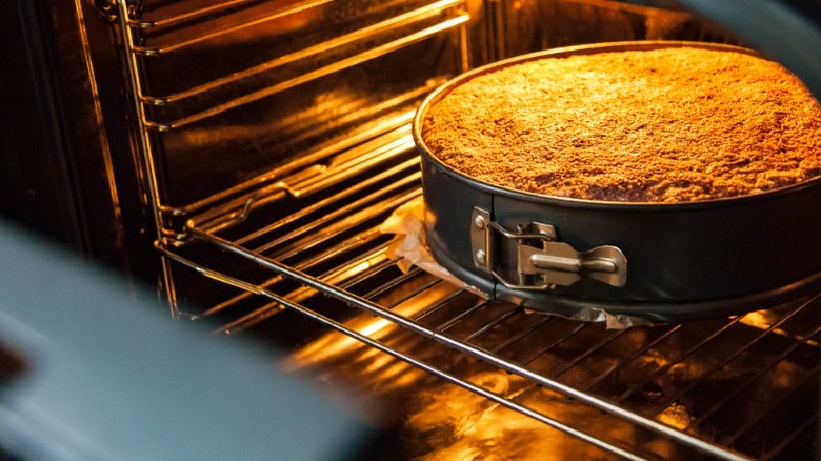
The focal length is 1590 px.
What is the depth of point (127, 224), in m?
1.015
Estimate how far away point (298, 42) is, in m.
1.076
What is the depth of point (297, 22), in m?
1.069
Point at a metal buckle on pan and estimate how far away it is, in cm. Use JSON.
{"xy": [543, 256], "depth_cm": 86.5}
